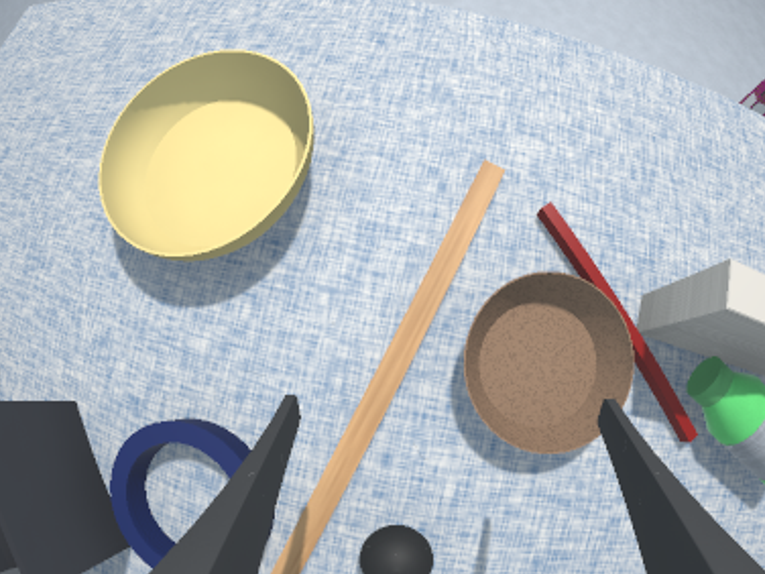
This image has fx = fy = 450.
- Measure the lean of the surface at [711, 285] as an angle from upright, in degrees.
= 0
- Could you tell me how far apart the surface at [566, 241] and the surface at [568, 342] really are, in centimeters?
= 6.2
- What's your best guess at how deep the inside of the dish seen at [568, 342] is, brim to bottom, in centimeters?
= 2.5
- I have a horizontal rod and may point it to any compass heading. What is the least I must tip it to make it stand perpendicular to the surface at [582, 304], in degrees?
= 28
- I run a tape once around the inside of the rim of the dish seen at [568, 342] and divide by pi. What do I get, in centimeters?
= 9.8
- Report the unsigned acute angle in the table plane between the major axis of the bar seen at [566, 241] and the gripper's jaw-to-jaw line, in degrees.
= 56
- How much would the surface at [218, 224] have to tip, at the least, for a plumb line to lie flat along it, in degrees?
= 90
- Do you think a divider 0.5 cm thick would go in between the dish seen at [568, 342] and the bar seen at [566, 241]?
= yes
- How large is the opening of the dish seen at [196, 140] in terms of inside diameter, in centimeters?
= 14.1
